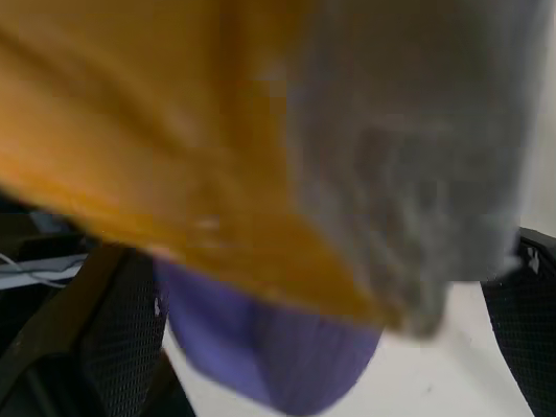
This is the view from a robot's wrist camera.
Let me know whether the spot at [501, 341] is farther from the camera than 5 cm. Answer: yes
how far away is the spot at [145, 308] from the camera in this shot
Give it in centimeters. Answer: approx. 8.2 cm
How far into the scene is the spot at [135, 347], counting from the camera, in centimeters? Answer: approx. 8.0 cm
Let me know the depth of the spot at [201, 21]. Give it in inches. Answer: approx. 2.8 in
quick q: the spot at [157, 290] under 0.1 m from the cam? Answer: yes
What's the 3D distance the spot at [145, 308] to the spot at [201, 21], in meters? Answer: approx. 0.055 m
